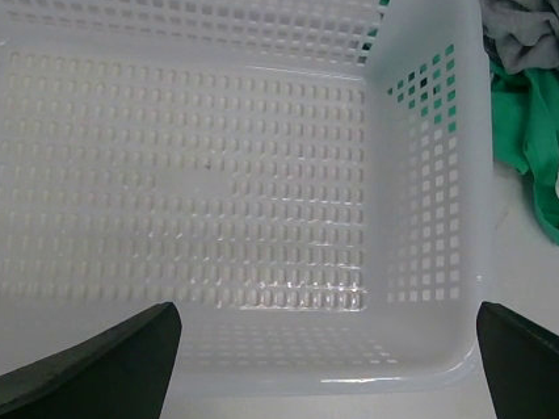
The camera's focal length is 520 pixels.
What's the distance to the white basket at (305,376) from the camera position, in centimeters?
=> 26.0 centimetres
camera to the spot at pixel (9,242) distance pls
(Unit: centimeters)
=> 35.7 centimetres
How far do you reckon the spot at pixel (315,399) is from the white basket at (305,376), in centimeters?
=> 11.1 centimetres
